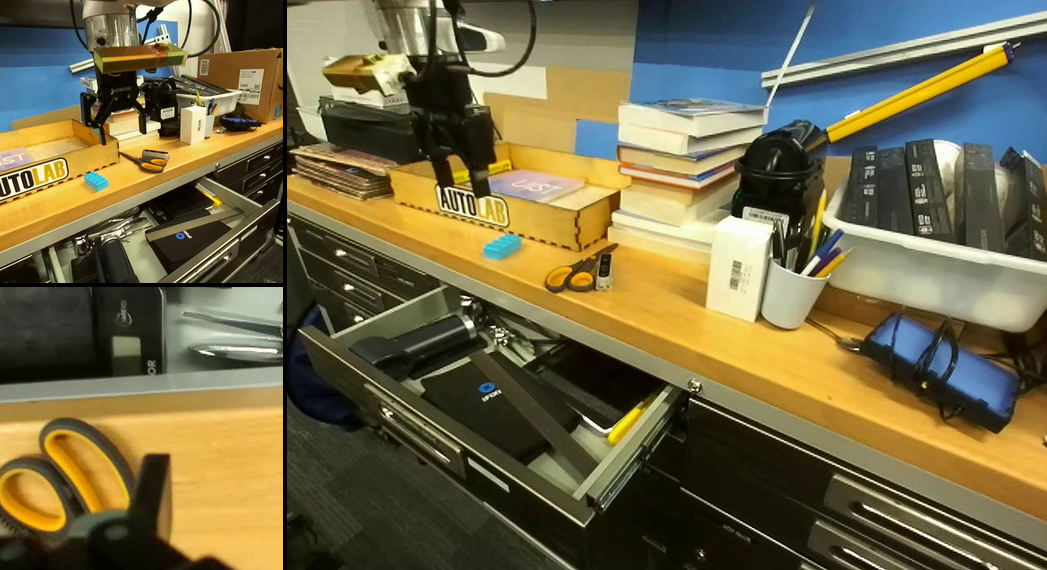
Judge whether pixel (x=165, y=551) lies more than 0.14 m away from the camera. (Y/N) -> N.
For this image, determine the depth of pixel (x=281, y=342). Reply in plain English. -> 0.42 m from the camera.
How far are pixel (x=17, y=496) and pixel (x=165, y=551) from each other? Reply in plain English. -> Around 0.25 m.
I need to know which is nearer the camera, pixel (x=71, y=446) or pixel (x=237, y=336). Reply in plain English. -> Should be pixel (x=71, y=446).
